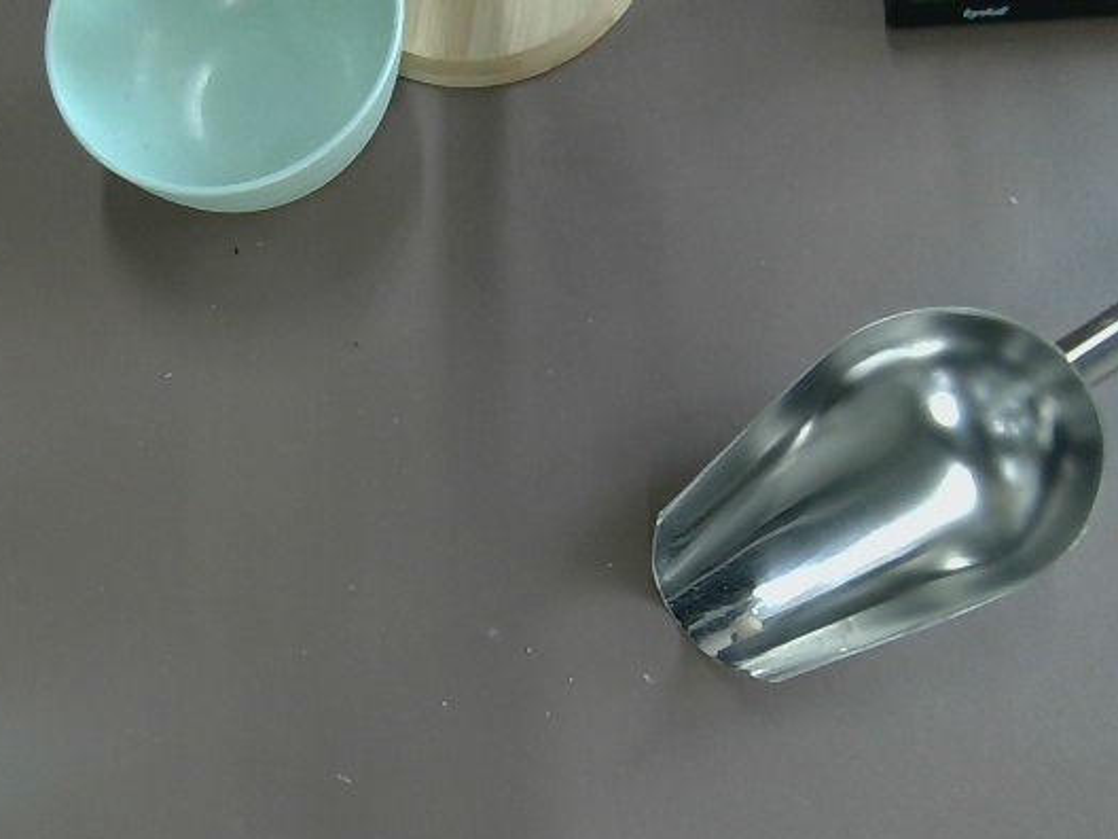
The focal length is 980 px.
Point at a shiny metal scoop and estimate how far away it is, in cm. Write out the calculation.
Pixel: (920, 475)
Edges: (848, 339), (951, 615)
Apparent size = √((951 - 848)² + (615 - 339)²) = 295 px
Physical size ≈ 9.7 cm
Distance = focal length × physical size / apparent size = 980 × 9.7 / 295 = 32.2 cm
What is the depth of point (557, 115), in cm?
39.2
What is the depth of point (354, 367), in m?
0.388
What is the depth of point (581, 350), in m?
0.377
